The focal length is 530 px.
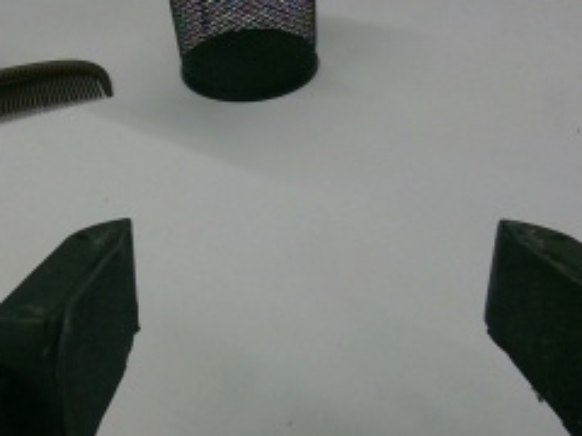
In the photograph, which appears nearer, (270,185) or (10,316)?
(10,316)

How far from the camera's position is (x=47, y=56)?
0.345 metres

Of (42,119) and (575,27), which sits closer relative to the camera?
(42,119)

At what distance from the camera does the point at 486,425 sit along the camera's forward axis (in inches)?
6.23

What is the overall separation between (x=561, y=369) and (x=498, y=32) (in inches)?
12.26

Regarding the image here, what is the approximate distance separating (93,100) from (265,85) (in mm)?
101

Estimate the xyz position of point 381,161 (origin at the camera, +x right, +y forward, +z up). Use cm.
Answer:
(4.2, 25.1, 2.7)

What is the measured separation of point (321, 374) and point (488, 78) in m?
0.210

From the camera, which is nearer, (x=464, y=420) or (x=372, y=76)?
(x=464, y=420)

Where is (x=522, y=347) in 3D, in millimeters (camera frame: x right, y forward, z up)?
(39, 91, -22)

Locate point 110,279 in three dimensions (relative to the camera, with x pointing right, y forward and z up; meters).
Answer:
(-0.028, 0.080, -0.010)

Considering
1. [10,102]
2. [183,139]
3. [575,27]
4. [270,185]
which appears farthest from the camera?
[575,27]

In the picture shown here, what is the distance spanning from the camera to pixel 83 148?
10.51 inches

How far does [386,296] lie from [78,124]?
0.193 metres

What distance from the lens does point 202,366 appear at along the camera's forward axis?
6.85 inches

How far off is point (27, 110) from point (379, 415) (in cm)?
25.5

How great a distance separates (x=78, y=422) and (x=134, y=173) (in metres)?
0.194

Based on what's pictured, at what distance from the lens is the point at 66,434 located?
6.6 cm

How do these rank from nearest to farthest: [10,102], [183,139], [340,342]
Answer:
[340,342], [183,139], [10,102]

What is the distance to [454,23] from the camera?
1.174 ft

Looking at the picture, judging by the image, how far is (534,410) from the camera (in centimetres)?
16.1

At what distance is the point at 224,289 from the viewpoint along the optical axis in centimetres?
19.8

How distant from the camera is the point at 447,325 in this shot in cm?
18.4
